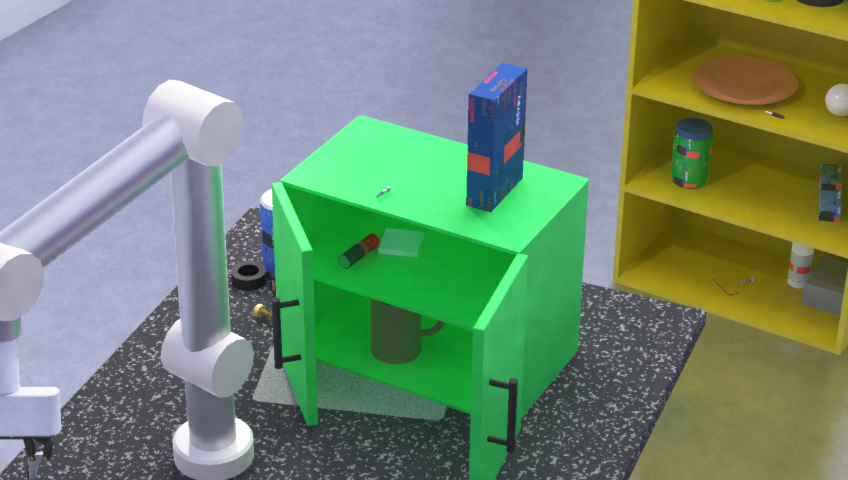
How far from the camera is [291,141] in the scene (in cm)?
506.6

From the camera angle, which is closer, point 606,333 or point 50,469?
point 50,469

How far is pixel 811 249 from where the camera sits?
4405mm

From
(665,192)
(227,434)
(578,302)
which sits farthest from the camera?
(665,192)

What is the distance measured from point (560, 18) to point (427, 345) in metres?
3.214

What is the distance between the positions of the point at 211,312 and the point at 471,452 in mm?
364

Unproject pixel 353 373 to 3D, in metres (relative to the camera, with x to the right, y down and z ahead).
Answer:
(-0.098, 0.186, 2.595)

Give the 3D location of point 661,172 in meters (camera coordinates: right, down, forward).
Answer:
(0.561, -0.159, 4.406)

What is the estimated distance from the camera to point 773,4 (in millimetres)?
3990

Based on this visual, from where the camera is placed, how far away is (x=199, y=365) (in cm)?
230.8

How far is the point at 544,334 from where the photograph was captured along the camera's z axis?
250.5cm

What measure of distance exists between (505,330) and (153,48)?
134.66 inches

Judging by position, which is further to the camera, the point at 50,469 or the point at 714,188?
the point at 714,188

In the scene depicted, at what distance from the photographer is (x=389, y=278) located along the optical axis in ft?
8.333

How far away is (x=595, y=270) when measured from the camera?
454.2 cm

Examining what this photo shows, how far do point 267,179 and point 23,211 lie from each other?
63.2 cm

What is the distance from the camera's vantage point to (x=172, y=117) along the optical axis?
214.1cm

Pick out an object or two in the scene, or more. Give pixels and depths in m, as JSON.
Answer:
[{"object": "battery", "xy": [359, 250], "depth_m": 2.565}]
